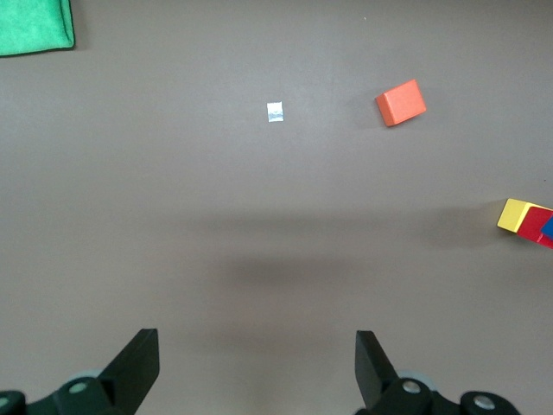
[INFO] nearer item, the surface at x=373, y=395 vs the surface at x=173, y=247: The surface at x=373, y=395
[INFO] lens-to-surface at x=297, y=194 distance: 56.4 centimeters
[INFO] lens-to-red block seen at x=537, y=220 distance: 48.4 centimeters
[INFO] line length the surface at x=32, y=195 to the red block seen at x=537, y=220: 81.5 centimeters
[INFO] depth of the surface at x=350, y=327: 60.4 centimeters
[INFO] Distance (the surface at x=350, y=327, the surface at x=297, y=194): 26.1 centimeters
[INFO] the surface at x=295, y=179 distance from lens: 56.0 centimeters
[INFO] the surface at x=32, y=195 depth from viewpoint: 58.0 centimeters
